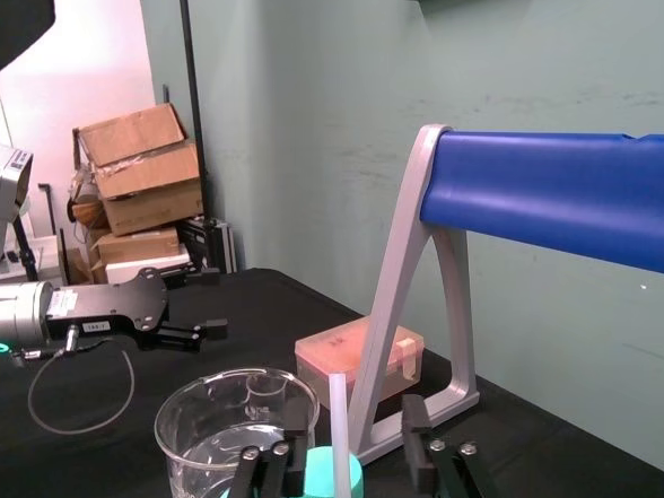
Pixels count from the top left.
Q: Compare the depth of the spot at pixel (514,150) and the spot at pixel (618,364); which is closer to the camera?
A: the spot at pixel (514,150)
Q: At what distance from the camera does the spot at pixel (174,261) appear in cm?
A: around 171.0 centimeters
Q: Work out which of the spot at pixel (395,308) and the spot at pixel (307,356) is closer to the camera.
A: the spot at pixel (395,308)
